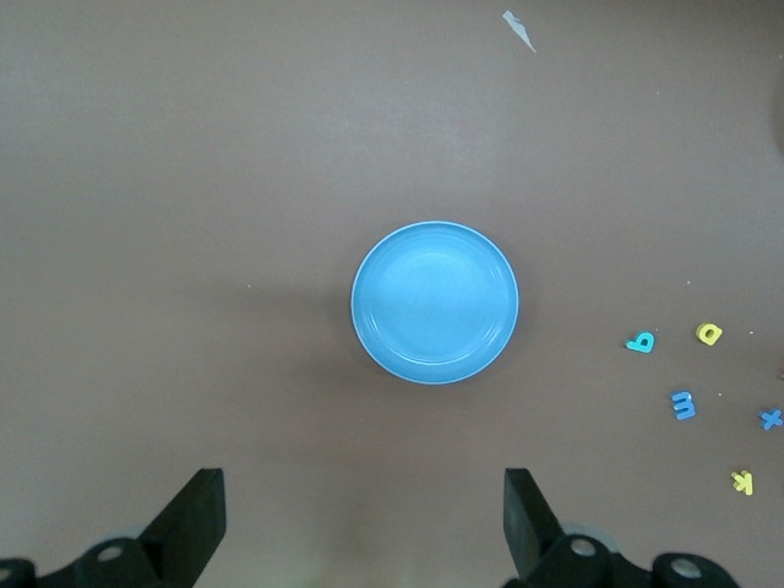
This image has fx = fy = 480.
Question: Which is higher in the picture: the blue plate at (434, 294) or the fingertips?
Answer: The blue plate at (434, 294) is higher in the picture.

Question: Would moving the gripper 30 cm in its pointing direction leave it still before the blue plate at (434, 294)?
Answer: yes

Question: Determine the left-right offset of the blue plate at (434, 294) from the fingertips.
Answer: Best guess: 0.056 m to the right.

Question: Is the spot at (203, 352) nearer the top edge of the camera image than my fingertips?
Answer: Yes.

